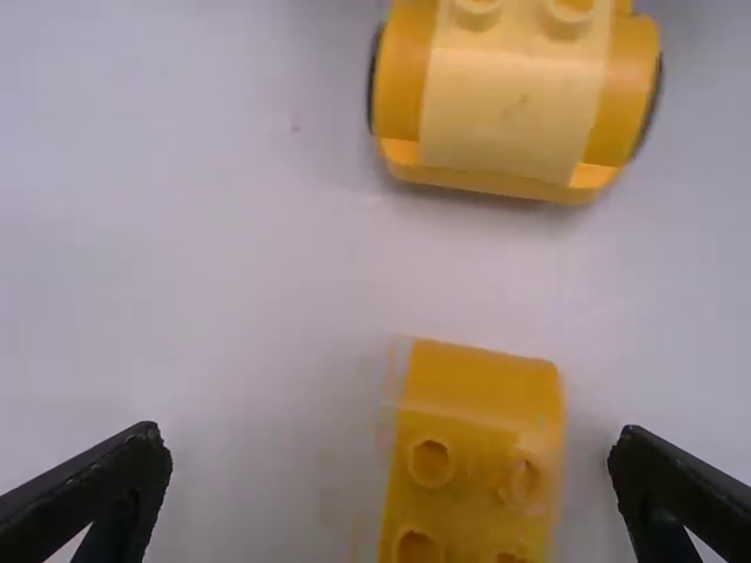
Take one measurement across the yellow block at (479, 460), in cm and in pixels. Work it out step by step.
True size ~ 3.0 cm
Edges: (393, 450), (560, 471)
Size in pixels = sqrt((560 - 393)**2 + (471 - 450)**2) = 168 px
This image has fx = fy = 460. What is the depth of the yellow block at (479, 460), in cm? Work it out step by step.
Depth = focal length * true size / size in pixels = 460 * 3.0 / 168 = 8.2 cm
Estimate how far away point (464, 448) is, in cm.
8.4
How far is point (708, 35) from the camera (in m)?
0.120
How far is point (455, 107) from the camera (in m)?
0.089
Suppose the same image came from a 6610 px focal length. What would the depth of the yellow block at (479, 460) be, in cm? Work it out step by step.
Depth = focal length * true size / size in pixels = 6610 * 3.0 / 168 = 118.0 cm
